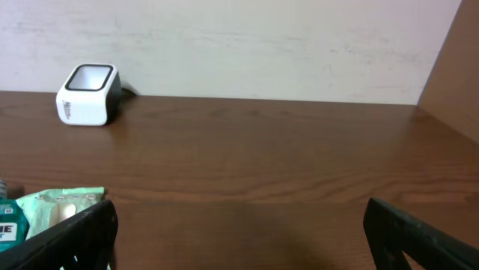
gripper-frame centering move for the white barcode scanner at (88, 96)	Left by 26.0cm / down by 4.3cm.
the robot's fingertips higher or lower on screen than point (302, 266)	Higher.
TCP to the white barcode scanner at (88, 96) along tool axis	33.4cm.
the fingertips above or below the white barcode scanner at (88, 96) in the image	Below.
